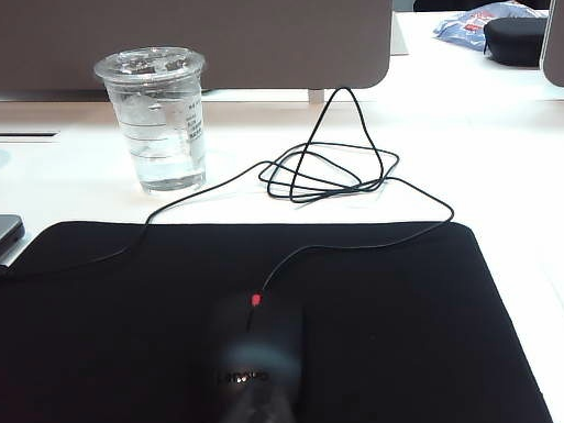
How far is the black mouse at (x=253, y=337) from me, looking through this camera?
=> 270mm.
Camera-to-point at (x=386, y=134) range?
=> 594mm.
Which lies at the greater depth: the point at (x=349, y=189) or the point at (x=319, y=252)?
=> The point at (x=349, y=189).
